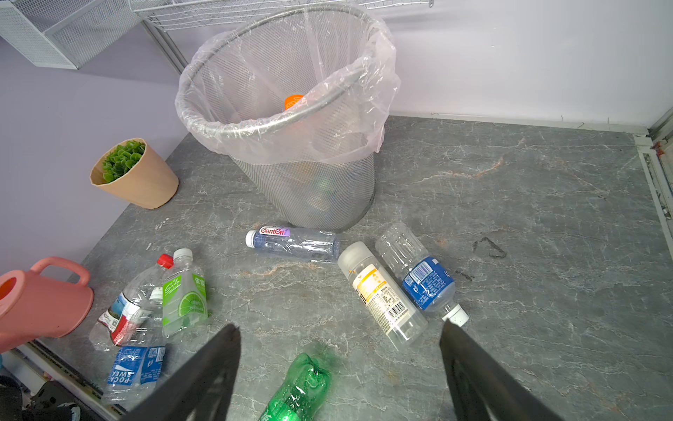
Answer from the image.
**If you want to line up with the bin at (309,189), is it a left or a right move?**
Left.

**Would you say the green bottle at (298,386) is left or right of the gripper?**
Left.

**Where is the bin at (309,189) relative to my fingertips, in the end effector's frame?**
1.6 inches to the left, then 2.0 inches down, then 9.8 inches forward.

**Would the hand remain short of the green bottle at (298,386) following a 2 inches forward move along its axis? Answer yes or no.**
Yes.

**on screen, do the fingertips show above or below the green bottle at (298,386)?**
Above.

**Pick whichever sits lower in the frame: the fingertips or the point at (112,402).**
The point at (112,402).

